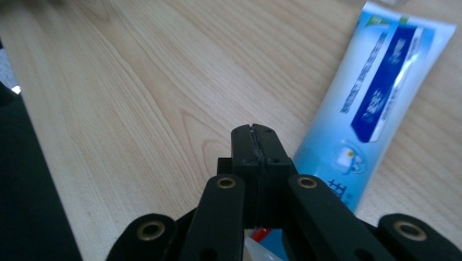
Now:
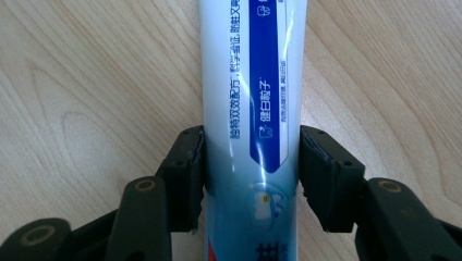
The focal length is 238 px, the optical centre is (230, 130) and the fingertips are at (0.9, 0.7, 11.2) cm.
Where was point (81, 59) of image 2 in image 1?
[217, 106]
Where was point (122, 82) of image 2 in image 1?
[247, 117]
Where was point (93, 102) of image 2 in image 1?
[225, 133]
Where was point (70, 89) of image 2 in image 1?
[209, 125]
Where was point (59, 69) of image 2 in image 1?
[202, 113]
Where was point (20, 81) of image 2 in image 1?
[175, 122]
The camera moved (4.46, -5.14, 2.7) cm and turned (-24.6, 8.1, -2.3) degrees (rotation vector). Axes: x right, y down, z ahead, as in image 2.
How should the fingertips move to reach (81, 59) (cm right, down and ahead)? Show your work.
Match in image 1: (217, 106)
Lens distortion: small
With the camera's turn undone = (217, 106) rotated by (24.6, -8.1, 2.3) degrees = (181, -13)
Shift in x = 181 - 81 = 100 px
Pixels from centre = 181 - 230 = -49 px
Depth = (focal length * move right - pixels from centre * move ahead) / shift = (238 * 4.46 - (-49) * 2.7) / 100 = (1061.48 - (-132.3)) / 100 = 1193.78 / 100 = 11.9 cm
Right of the camera ≈ -7.6 cm
Down from the camera ≈ -3.6 cm
From the fingertips = (right, down, depth) - fingertips = (-7.6, -3.6, 11.9) - (0.9, 0.7, 11.2) = (-8.5, -4.3, 0.7) cm
Would closing now pinch that exact spot? no
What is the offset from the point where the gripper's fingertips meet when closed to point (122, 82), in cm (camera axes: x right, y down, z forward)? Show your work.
Match in image 1: (247, 117)
Lens distortion: small
With the camera's turn undone = (247, 117) rotated by (24.6, -8.1, 2.3) degrees = (216, 5)
Shift in x = 216 - 122 = 94 px
Pixels from centre = 216 - 230 = -14 px
Depth = (focal length * move right - pixels from centre * move ahead) / shift = (238 * 4.46 - (-14) * 2.7) / 94 = (1061.48 - (-37.8)) / 94 = 1099.28 / 94 = 11.7 cm
Right of the camera = (x - centre x) * depth / focal length = (122 - 230) * 11.7 / 238 = -5.3 cm
Down from the camera = (y - centre y) * depth / focal length = (82 - 130) * 11.7 / 238 = -2.4 cm
From the fingertips = (right, down, depth) - fingertips = (-5.3, -2.4, 11.7) - (0.9, 0.7, 11.2) = (-6.2, -3.1, 0.5) cm
Would closing now pinch that exact spot? no
